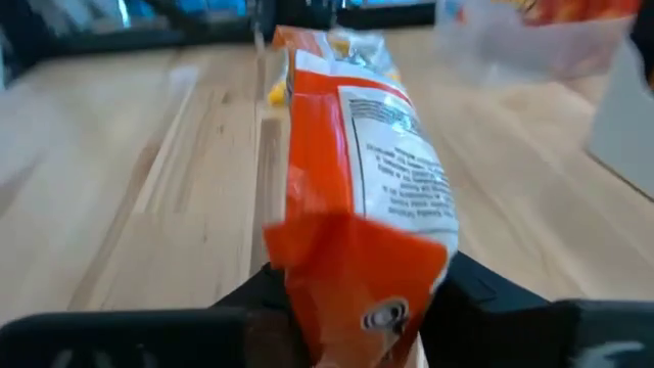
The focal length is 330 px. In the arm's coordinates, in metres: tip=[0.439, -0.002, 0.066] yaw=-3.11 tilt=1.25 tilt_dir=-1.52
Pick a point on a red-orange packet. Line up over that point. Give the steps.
Red-orange packet: pixel (357, 175)
Spot straight below the gripper: (365, 241)
Error right in the picture ≈ -0.004 m
Error up in the picture ≈ -0.022 m (measured in the arm's xy plane; from this camera angle, the point appears above the landing spot)
Picture right, in the arm's axes = (cos(yaw), sin(yaw)) = (cos(-3.11), sin(-3.11)) = (-1.000, -0.032)
Picture up, in the arm's axes = (-sin(yaw), cos(yaw)) = (0.032, -1.000)
Move = error right * picture right + error up * picture up = -0.004 * (-1.000, -0.032) + (-0.022) * (0.032, -1.000) = (0.003, 0.022) m
Goal = tip + move = (0.439, -0.002) + (0.003, 0.022) = (0.442, 0.020) m
Length of the move = sqrt(0.003^2 + 0.022^2) = 0.022 m
Lined up already (within 0.02 m)? 0.022 >= 0.02, so no
